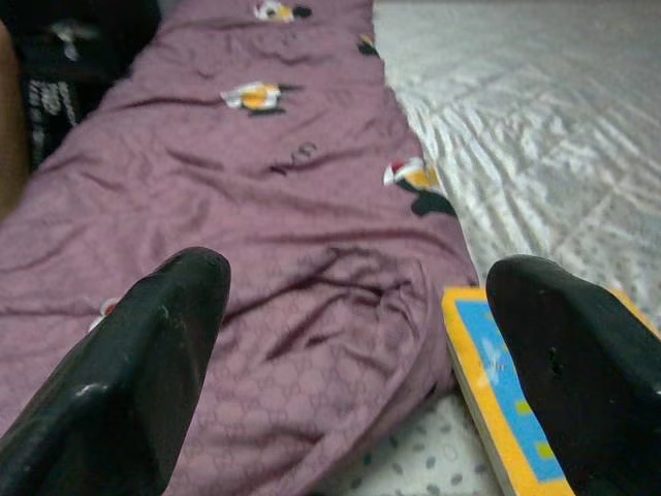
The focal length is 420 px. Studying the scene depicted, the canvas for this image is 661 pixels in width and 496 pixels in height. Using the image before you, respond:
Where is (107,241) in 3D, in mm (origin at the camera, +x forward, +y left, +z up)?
(399, 217, 7)

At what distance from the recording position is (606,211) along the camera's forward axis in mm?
470

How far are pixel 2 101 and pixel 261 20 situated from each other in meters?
0.545

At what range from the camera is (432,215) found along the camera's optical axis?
42.5 centimetres

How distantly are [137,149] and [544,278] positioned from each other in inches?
21.74

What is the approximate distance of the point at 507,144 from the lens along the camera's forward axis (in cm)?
58.8

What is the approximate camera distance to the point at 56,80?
96.8 centimetres

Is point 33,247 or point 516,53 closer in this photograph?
point 33,247

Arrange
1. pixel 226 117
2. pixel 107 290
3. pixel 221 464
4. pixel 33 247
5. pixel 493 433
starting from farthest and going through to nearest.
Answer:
pixel 226 117 → pixel 33 247 → pixel 107 290 → pixel 493 433 → pixel 221 464

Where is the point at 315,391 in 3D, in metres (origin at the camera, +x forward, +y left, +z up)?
(0.242, 0.011, -0.082)

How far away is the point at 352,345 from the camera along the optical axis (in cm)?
26.1

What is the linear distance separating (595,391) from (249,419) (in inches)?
8.11

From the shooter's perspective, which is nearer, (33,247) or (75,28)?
(33,247)

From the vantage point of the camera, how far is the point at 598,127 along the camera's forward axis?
62.4 cm

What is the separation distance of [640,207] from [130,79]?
80.0cm

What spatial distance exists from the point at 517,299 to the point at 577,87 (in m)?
0.821

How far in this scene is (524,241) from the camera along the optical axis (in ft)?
1.430

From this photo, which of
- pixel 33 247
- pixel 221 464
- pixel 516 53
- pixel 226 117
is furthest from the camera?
pixel 516 53

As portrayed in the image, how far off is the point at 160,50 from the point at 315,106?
0.422m

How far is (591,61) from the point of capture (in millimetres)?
843

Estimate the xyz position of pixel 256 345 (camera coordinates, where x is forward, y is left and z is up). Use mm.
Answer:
(277, 51, -64)

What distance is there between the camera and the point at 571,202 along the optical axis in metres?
0.485

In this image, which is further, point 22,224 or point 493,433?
point 22,224
